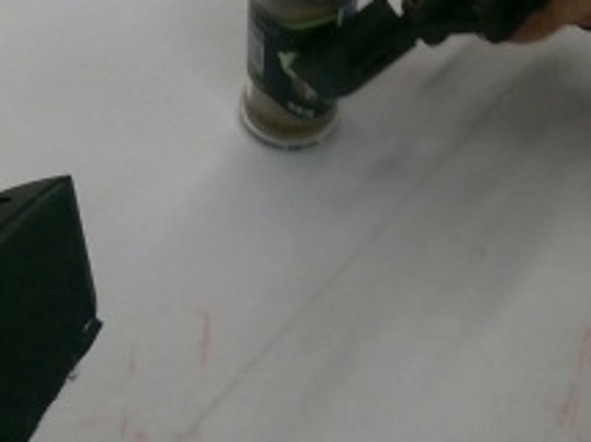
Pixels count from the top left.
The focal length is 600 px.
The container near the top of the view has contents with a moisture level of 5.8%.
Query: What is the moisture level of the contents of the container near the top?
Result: The moisture level of its contents is 5.8%.
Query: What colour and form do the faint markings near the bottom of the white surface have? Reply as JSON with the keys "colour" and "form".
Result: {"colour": "red", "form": "thin streaks"}
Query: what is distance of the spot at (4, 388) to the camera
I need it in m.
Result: 0.072
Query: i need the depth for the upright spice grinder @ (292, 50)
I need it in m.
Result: 0.205
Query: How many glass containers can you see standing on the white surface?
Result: There is one glass container standing on the white surface.
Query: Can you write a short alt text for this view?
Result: A labelled glass container stands on a white surface with a dark gripper finger close against it.
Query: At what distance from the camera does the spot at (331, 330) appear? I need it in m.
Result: 0.205
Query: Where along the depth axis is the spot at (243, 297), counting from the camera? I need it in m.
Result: 0.209
